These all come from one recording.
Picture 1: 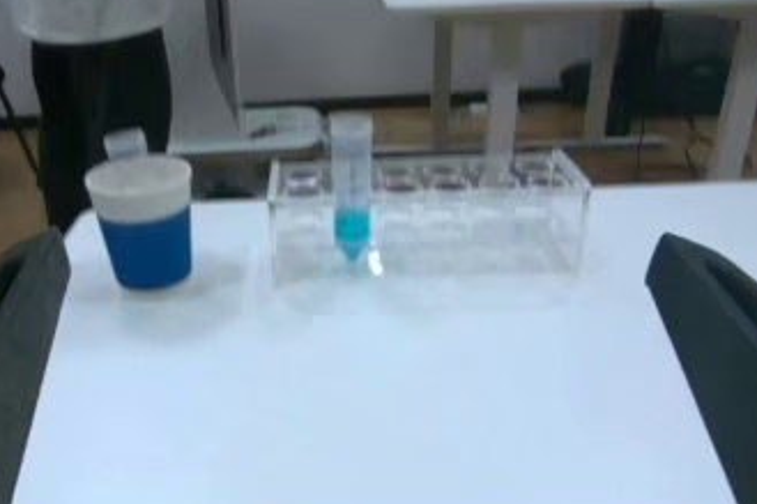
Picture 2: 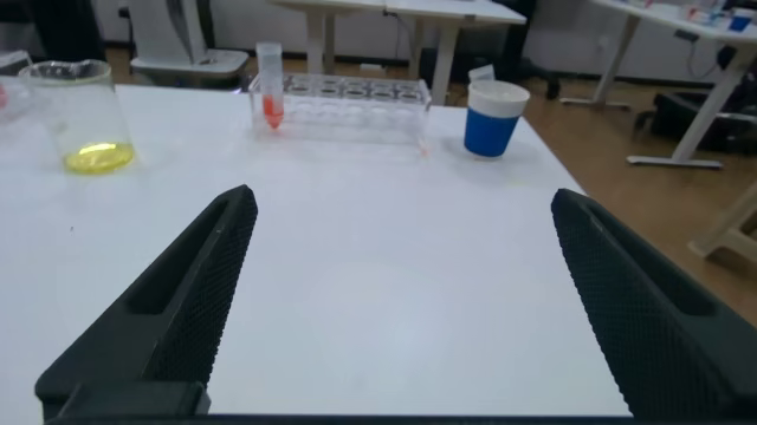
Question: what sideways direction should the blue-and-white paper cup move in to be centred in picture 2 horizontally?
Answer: left

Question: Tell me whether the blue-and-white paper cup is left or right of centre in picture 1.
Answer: left

